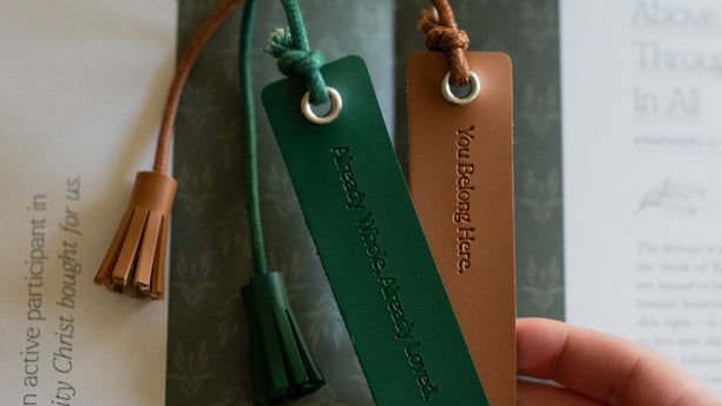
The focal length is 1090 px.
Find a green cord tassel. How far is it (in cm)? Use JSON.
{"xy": [264, 286], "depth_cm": 27.4}
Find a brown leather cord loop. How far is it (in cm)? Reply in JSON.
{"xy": [430, 25], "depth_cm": 26.2}
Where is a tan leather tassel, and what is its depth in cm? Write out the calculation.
Position in the image: (140, 240)
Edge pixels: (128, 293), (158, 172)
Size in pixels = sqrt((158 - 128)^2 + (293 - 172)^2) = 125 px
Actual size ≈ 3.1 cm
Depth = focal length * actual size / size in pixels = 1090 * 3.1 / 125 = 27.0 cm
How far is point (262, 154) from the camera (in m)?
0.292
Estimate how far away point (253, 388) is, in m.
0.277
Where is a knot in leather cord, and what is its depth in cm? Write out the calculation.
Position in the image: (447, 45)
Edge pixels: (425, 10), (467, 80)
Size in pixels = sqrt((467 - 425)^2 + (80 - 10)^2) = 82 px
Actual size ≈ 2.0 cm
Depth = focal length * actual size / size in pixels = 1090 * 2.0 / 82 = 26.6 cm
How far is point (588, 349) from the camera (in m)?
0.270
